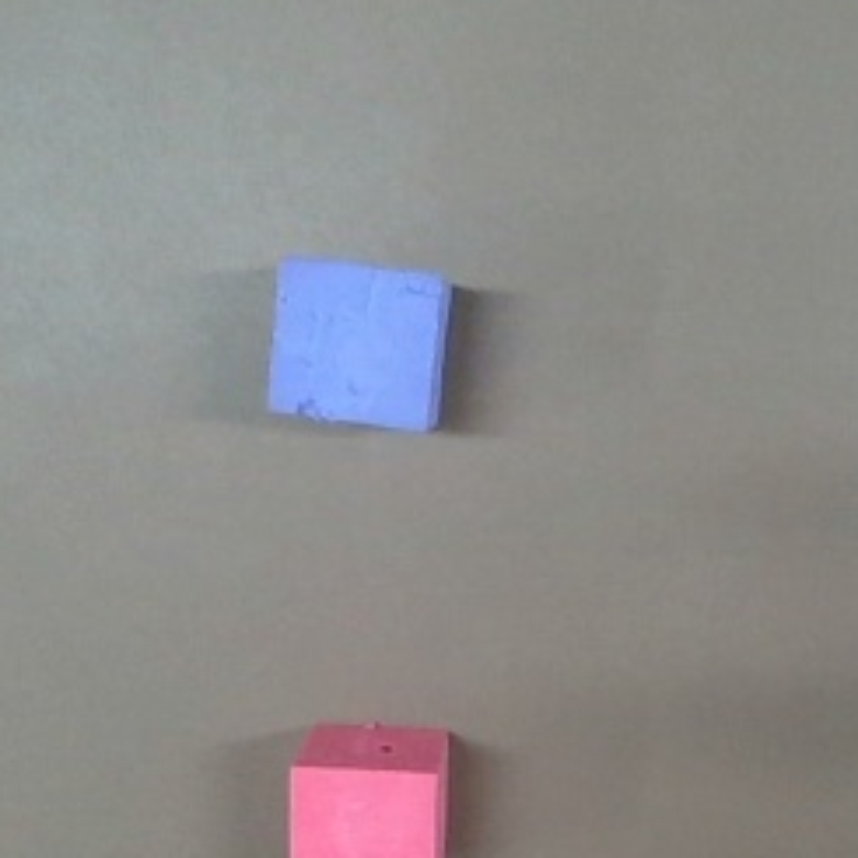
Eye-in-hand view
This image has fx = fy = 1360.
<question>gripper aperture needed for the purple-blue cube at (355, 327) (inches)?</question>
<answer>2.5 inches</answer>
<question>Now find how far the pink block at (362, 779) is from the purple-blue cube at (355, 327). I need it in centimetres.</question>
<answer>17.8 centimetres</answer>
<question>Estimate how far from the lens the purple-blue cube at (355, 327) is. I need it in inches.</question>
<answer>20.1 inches</answer>
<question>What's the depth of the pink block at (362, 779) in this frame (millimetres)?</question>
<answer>547 millimetres</answer>
